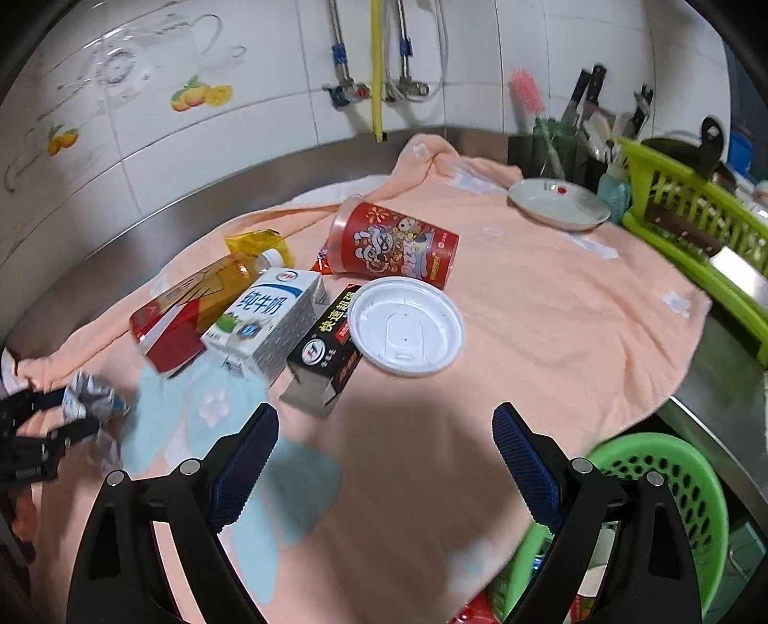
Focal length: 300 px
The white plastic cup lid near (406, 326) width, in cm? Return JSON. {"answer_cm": 9.1}
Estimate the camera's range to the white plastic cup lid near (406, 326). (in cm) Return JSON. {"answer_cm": 22.8}
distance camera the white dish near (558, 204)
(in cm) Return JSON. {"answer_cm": 42.1}
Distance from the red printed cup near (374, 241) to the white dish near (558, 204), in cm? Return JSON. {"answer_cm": 37.9}
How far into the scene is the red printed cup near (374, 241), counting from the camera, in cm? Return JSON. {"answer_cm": 26.6}
